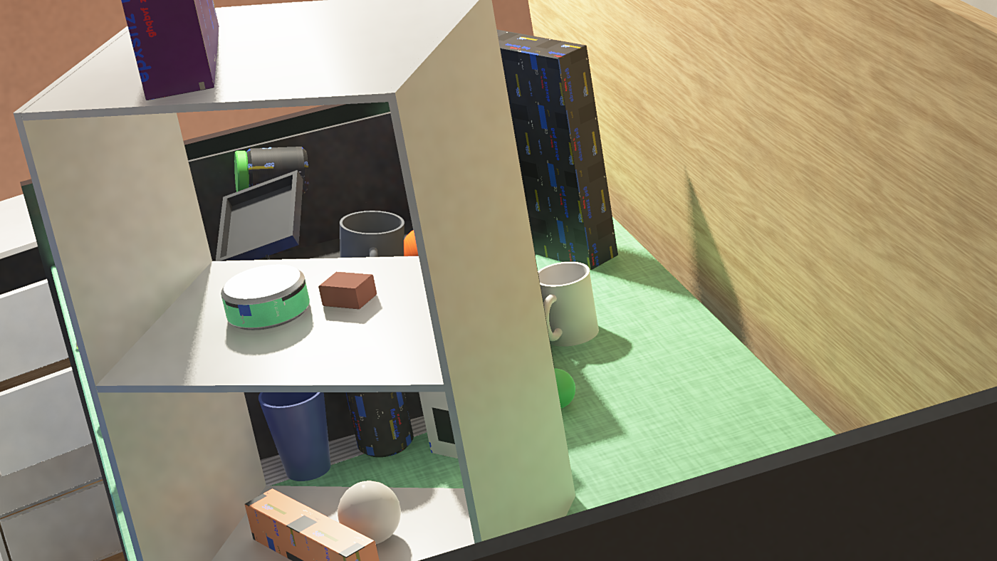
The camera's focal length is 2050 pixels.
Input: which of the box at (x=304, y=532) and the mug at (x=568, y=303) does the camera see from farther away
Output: The mug
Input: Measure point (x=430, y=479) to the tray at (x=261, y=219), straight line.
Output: Around 0.59 meters
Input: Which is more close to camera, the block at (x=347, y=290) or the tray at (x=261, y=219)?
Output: The block
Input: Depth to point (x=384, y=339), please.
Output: Around 1.96 meters
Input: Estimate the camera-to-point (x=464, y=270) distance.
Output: Around 1.89 meters
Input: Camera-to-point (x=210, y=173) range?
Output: Around 2.88 meters
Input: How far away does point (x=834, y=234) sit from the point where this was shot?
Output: Around 2.17 meters
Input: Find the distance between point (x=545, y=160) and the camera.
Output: Around 2.71 meters
